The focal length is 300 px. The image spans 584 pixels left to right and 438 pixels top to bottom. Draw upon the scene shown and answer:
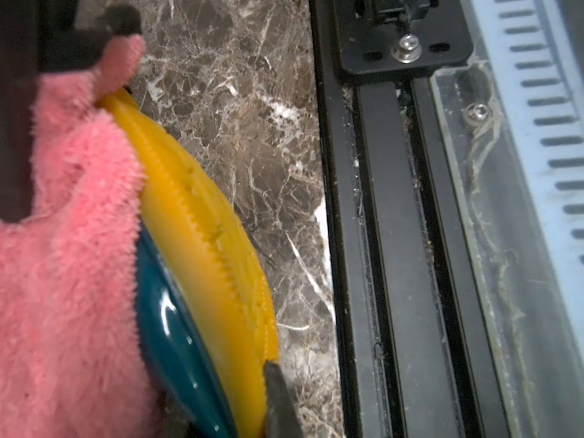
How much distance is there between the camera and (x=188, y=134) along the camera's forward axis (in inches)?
7.09

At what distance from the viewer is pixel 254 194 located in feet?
0.555

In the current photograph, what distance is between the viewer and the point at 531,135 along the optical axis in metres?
0.172

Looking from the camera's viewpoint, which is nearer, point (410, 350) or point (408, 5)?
point (410, 350)

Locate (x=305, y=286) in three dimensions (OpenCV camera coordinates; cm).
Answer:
(0.5, 3.2, 15.6)

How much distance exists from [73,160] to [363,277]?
0.135 metres

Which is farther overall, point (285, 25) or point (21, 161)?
point (285, 25)

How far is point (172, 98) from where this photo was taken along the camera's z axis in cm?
18.8

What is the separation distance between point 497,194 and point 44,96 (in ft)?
0.603

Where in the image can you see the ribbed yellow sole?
(209,247)

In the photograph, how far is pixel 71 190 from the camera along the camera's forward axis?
0.062 metres

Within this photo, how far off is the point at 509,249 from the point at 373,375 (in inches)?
3.23

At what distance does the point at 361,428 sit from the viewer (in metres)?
0.139

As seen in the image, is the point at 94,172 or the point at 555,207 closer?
the point at 94,172

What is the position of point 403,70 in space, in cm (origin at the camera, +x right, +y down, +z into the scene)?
(6.1, -7.9, 18.0)

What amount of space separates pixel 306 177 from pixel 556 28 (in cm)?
15.8

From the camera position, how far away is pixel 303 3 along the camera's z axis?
20.8cm

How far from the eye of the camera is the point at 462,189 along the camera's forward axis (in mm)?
165
